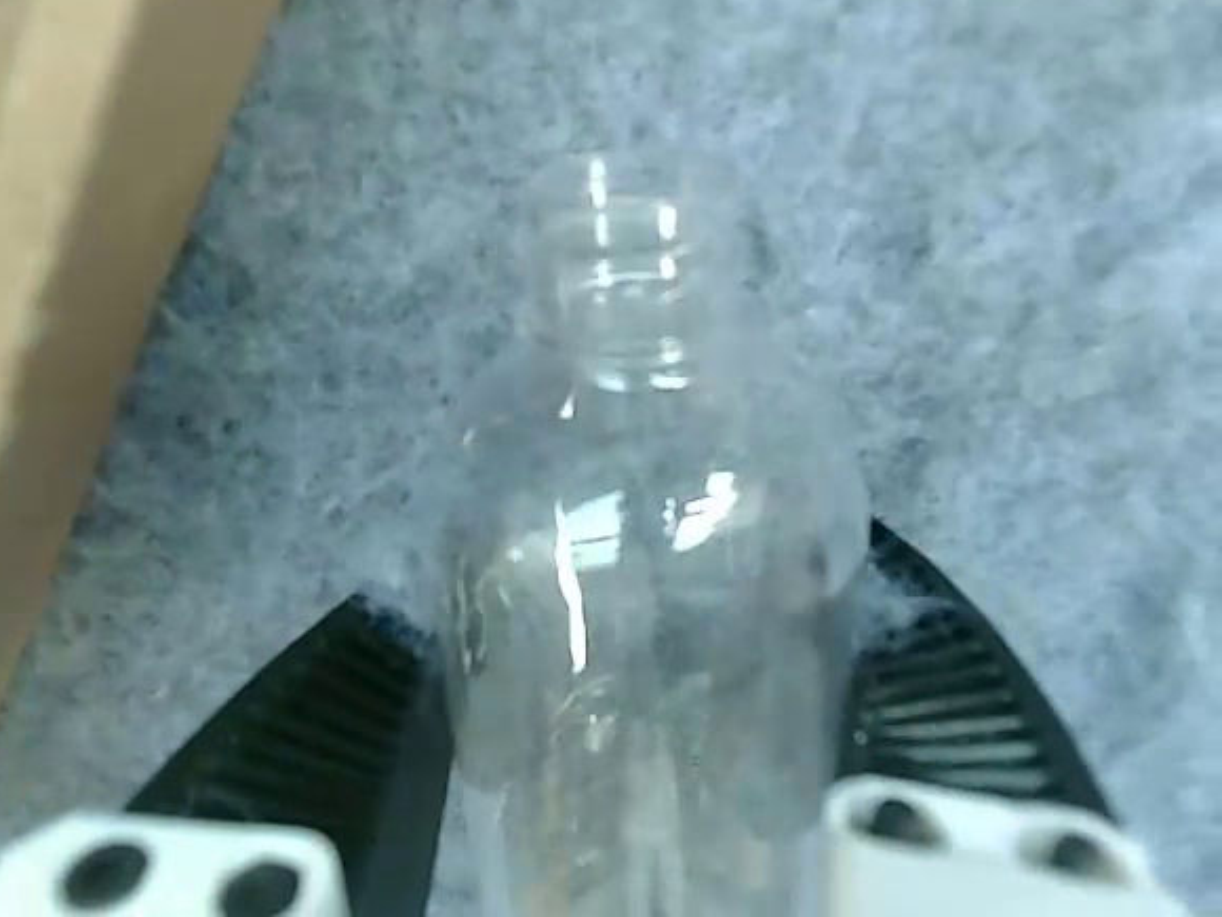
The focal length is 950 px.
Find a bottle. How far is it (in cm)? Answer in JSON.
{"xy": [658, 528], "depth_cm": 9.9}
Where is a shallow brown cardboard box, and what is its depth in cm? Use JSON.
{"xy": [68, 47], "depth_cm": 5.7}
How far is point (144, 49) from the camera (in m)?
0.06
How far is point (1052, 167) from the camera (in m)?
0.10
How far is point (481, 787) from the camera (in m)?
0.11
